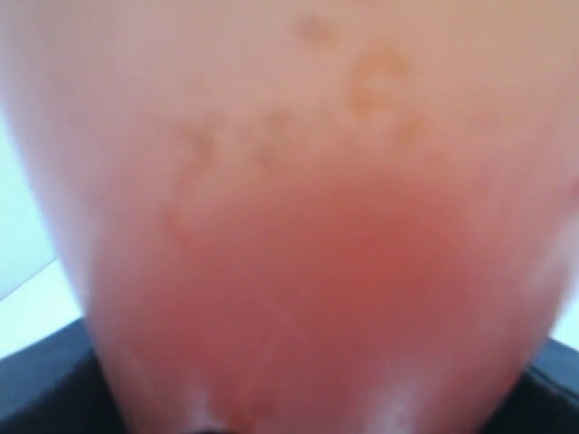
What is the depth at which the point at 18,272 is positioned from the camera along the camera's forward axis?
36.3cm

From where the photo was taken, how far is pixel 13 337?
13.16 inches

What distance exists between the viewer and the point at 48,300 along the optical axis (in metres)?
0.35

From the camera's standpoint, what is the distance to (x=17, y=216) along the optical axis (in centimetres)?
33.8

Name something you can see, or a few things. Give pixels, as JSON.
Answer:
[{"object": "blurred red-orange bottle", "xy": [298, 227]}]

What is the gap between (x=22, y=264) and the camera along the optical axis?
36.1 cm
